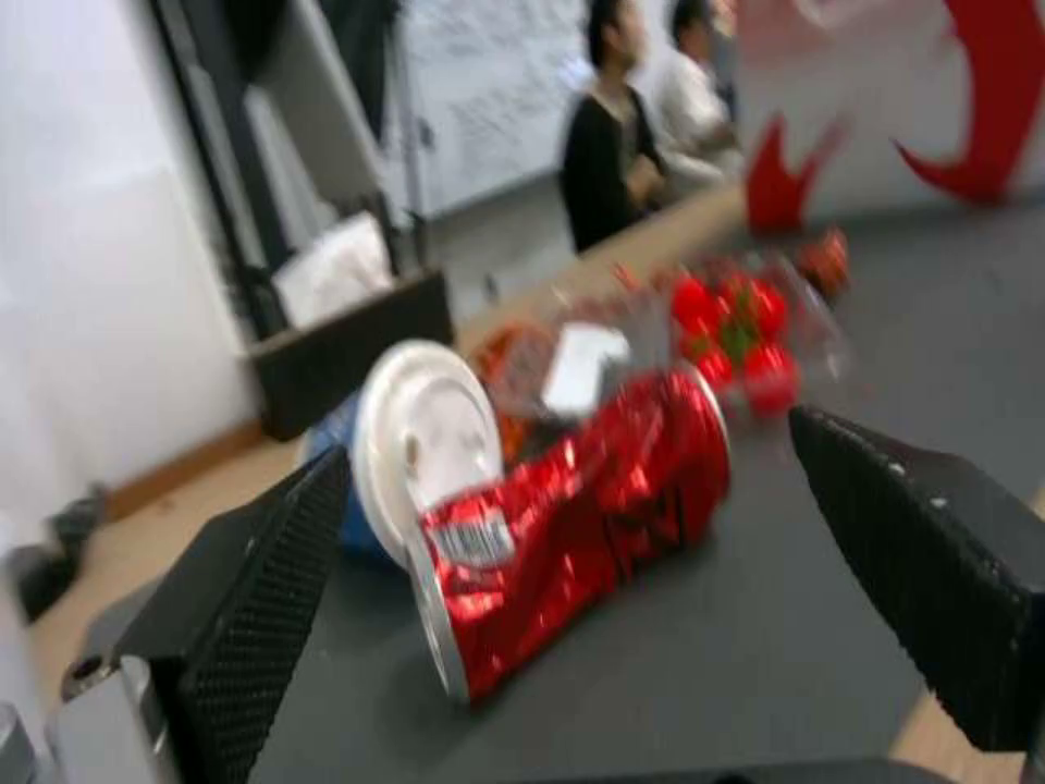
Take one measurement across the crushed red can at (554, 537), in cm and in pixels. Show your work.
True size: about 13.0 cm
Opposite edges: (424, 625), (724, 425)
Size in the image = sqrt((724 - 424)^2 + (625 - 425)^2) = 361 px
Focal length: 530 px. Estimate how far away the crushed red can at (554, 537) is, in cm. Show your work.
Depth = focal length * true size / size in the image = 530 * 13.0 / 361 = 19.1 cm
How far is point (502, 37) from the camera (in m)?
2.727
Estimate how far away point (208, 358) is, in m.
0.562
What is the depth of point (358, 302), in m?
0.581
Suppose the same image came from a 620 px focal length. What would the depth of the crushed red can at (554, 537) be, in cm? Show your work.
Depth = focal length * true size / size in the image = 620 * 13.0 / 361 = 22.3 cm
